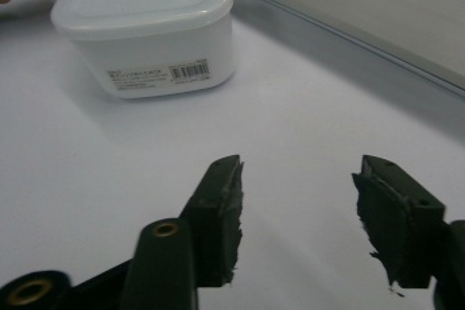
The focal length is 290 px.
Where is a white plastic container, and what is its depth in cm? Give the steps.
Location: (154, 43)
Edge pixels: (78, 49), (232, 49)
Size in pixels = 232 - 78 = 154 px
Actual size ~ 9.5 cm
Depth = focal length * actual size / size in pixels = 290 * 9.5 / 154 = 17.9 cm
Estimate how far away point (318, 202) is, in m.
0.173
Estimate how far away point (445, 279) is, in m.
0.068
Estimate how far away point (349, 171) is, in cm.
18.5
